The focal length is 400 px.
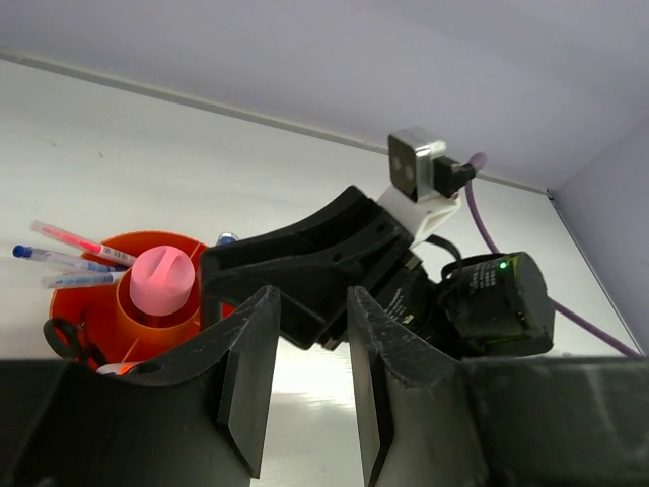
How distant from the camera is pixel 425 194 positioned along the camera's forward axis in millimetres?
255

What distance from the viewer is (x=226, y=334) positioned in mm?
95

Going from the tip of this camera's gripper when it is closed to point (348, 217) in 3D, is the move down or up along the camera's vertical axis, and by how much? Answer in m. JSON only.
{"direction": "up", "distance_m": 0.038}

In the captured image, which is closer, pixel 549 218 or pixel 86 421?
pixel 86 421

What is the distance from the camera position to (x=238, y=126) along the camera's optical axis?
62.9 centimetres

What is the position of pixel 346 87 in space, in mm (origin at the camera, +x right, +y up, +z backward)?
(33, 276, -678)

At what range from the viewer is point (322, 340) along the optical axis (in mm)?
267

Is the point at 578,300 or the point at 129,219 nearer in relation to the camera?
the point at 129,219

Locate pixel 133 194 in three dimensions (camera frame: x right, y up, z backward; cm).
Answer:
(-23.4, 6.6, -47.6)

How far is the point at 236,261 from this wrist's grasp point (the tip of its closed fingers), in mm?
123

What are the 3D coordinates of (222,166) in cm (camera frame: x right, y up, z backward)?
(-14.9, 11.7, -56.3)

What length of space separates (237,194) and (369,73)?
315 mm

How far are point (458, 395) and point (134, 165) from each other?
544 millimetres

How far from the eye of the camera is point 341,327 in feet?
0.877

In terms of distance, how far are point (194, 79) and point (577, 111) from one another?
28.96 inches

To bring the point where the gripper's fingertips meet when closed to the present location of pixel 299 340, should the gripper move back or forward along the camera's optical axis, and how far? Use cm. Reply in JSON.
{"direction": "forward", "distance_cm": 11.0}

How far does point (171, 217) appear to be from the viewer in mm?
479

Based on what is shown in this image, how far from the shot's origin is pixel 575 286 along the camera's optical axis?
2.530ft

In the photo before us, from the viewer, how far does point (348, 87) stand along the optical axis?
2.224 ft

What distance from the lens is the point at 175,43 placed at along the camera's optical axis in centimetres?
57.6

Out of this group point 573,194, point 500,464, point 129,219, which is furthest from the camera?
point 573,194

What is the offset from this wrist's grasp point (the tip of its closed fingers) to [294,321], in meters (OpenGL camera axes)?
(-0.015, -0.030, -0.107)

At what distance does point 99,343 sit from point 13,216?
0.204m

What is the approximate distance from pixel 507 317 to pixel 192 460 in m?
0.223

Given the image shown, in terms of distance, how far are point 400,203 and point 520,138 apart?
2.292ft

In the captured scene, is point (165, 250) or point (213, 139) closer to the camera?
point (165, 250)

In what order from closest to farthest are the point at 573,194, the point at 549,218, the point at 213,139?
the point at 213,139 → the point at 549,218 → the point at 573,194
